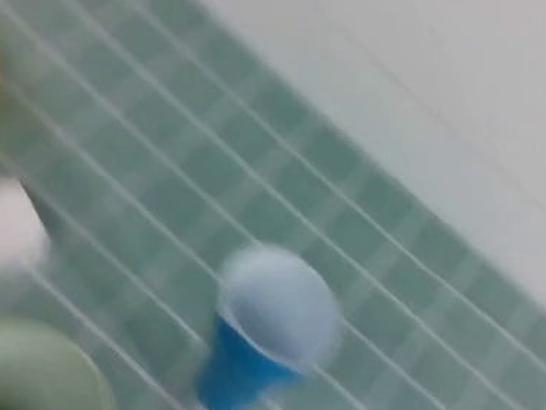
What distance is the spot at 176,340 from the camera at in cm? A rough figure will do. 51
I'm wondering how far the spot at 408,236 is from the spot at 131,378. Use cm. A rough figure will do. 24
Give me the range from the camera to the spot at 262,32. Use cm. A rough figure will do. 65
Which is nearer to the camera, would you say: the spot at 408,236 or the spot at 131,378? spot at 131,378
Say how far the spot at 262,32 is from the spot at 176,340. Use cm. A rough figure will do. 25
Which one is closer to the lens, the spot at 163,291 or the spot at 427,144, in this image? spot at 163,291
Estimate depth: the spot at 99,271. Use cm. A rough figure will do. 51
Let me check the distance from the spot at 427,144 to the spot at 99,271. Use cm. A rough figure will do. 25
